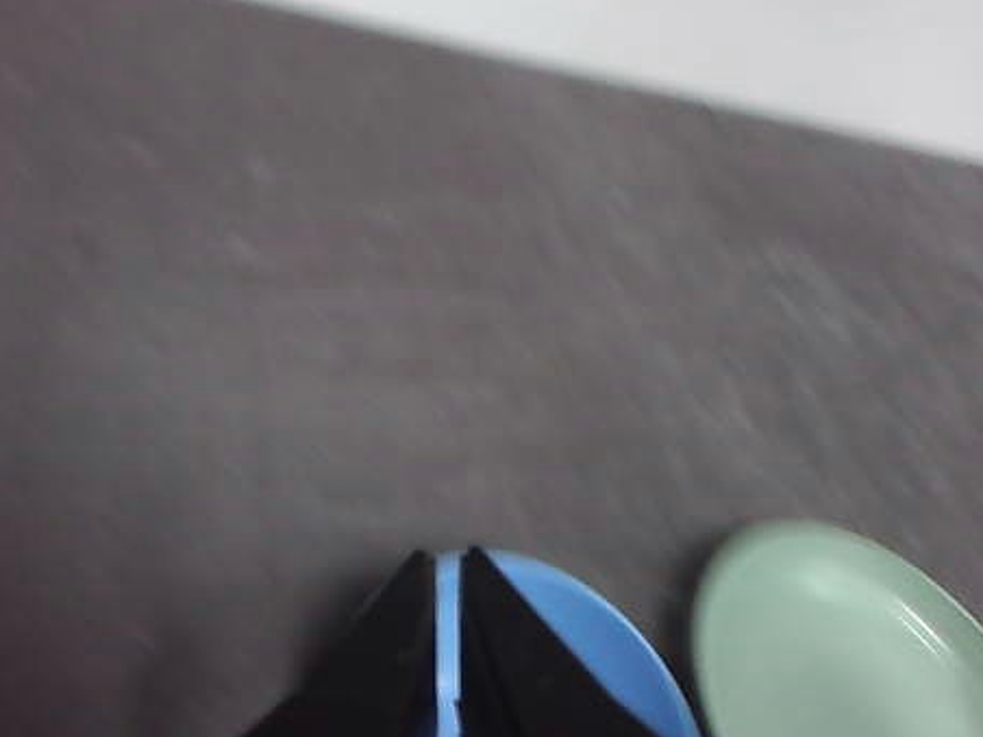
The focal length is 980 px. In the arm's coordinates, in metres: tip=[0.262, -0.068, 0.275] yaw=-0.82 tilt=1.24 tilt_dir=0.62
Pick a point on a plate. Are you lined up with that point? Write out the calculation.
Plate: at (879, 701)
Spot straight below the gripper: below the image
Gap right in the image ≈ 0.309 m
Gap up in the image ≈ 0.171 m
Image right, in the arm's axes = (cos(yaw), sin(yaw)) = (cos(-0.82), sin(-0.82)) = (0.682, -0.731)
Image up, in the arm's axes = (-sin(yaw), cos(yaw)) = (0.731, 0.682)
Move = gap right · image right + gap up · image up = 0.309 · (0.682, -0.731) + 0.171 · (0.731, 0.682) = (0.336, -0.109) m
Goal = tip + move = (0.262, -0.068) + (0.336, -0.109) = (0.598, -0.177) m
Length of the move = √(0.336² + (-0.109)²) = 0.353 m
Lined up (within 0.02 m)? 0.353 ≥ 0.02, so no
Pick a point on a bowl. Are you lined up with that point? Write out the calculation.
Bowl: at (607, 655)
Spot straight below the gripper: below the image
Gap right in the image ≈ 0.140 m
Gap up in the image ≈ 0.136 m
Image right, in the arm's axes = (cos(yaw), sin(yaw)) = (cos(-0.82), sin(-0.82)) = (0.682, -0.731)
Image up, in the arm's axes = (-sin(yaw), cos(yaw)) = (0.731, 0.682)
Move = gap right · image right + gap up · image up = 0.140 · (0.682, -0.731) + 0.136 · (0.731, 0.682) = (0.195, -0.010) m
Goal = tip + move = (0.262, -0.068) + (0.195, -0.010) = (0.457, -0.078) m
Length of the move = √(0.195² + (-0.010)²) = 0.195 m
Lined up (within 0.02 m)? 0.195 ≥ 0.02, so no
